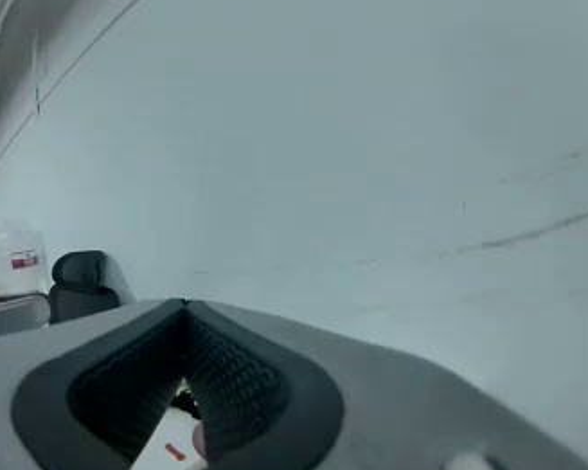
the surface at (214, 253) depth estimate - 29.8 in.
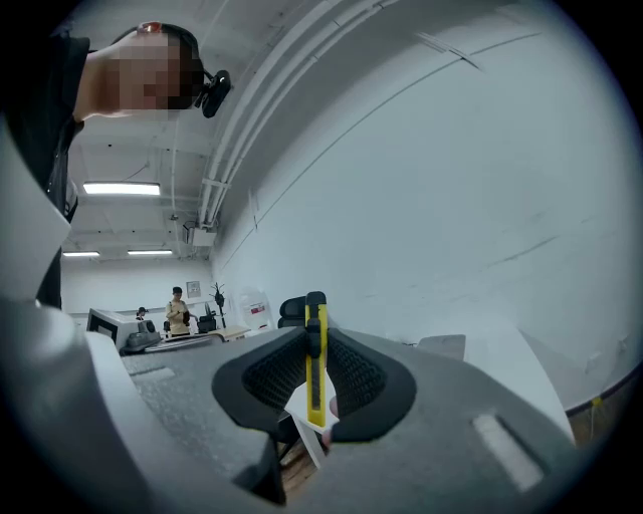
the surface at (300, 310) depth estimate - 46.8 in.
